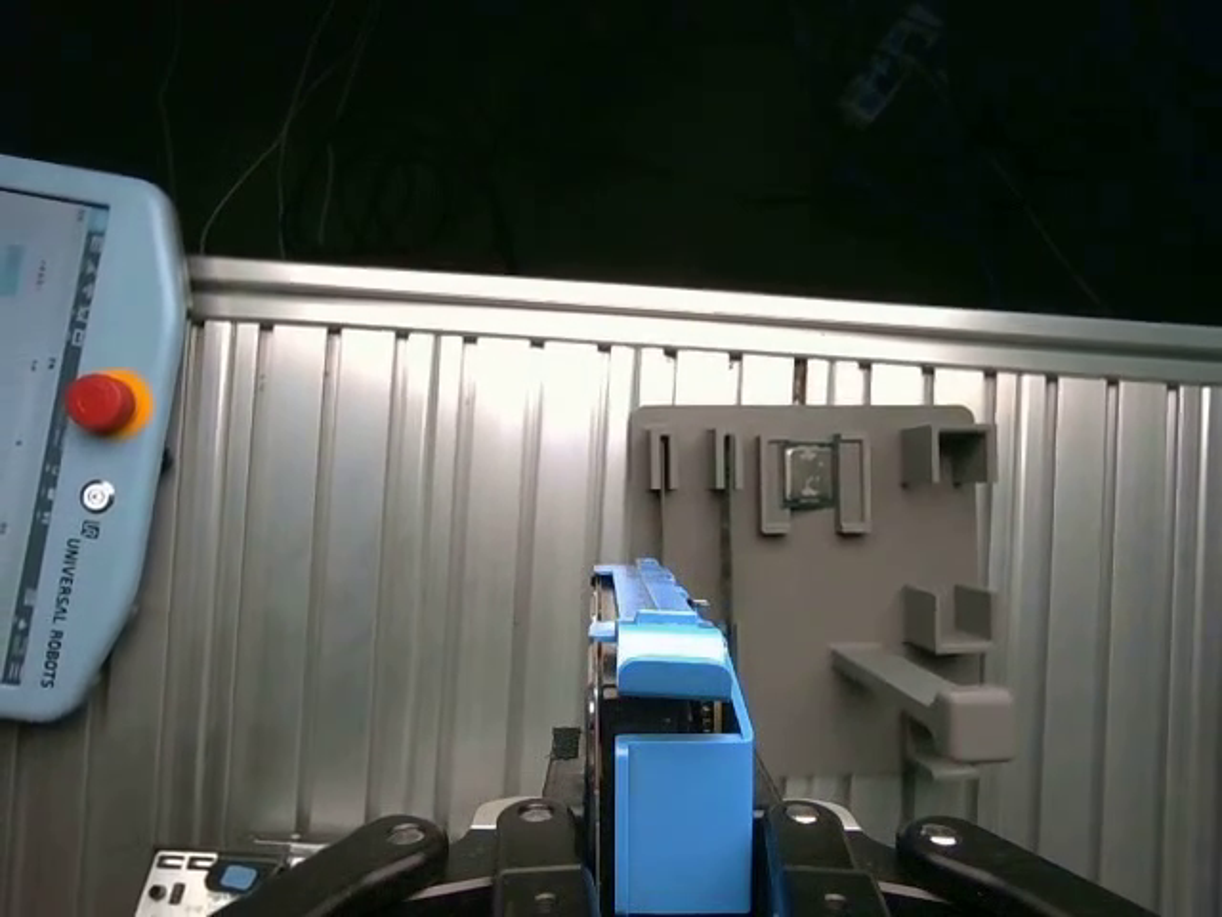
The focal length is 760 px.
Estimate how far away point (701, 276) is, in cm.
130.7
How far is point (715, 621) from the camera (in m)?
0.43
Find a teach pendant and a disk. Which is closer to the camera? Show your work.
Teach pendant: at (75, 442), depth: about 39.9 cm
Disk: at (674, 736), depth: about 10.9 cm
Compare the depths: 10.9 < 39.9
Answer: disk
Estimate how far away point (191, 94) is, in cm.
127.2
